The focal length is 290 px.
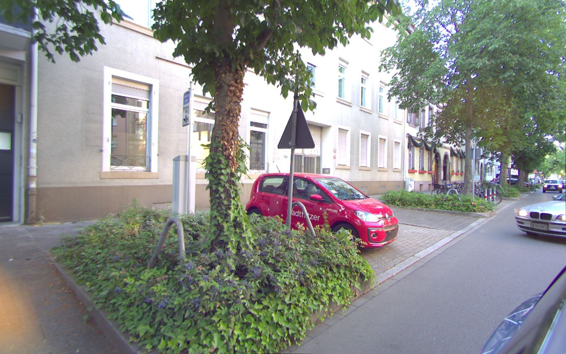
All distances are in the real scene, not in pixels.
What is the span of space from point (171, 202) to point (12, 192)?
4152 mm

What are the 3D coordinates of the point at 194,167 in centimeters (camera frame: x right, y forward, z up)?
(-1016, 3514, 75)

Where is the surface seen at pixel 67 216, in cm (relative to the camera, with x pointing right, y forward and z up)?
(-506, 700, -100)

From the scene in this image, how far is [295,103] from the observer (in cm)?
459

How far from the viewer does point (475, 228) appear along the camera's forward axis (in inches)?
335

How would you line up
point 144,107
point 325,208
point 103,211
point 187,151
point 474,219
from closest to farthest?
point 325,208
point 103,211
point 144,107
point 474,219
point 187,151

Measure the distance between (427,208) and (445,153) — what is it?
844 inches

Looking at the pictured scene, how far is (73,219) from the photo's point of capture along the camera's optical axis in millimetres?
7069

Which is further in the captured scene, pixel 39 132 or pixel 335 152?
pixel 335 152

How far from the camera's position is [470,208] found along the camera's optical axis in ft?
36.9

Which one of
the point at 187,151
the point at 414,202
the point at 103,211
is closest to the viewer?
the point at 103,211

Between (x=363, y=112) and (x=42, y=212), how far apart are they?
1562cm

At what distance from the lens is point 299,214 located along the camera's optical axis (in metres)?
6.19

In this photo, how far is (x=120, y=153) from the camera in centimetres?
790

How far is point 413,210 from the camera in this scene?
1194 centimetres

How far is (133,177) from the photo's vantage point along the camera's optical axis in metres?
8.13

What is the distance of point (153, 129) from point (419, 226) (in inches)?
322

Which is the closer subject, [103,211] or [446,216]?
[103,211]

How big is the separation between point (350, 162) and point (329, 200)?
36.5ft

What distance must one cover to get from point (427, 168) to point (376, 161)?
9.99 m

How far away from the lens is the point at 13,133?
6.81 metres

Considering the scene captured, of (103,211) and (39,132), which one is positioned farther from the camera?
(103,211)

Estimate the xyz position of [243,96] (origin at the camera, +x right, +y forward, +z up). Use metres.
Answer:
(-0.41, 3.36, 0.86)
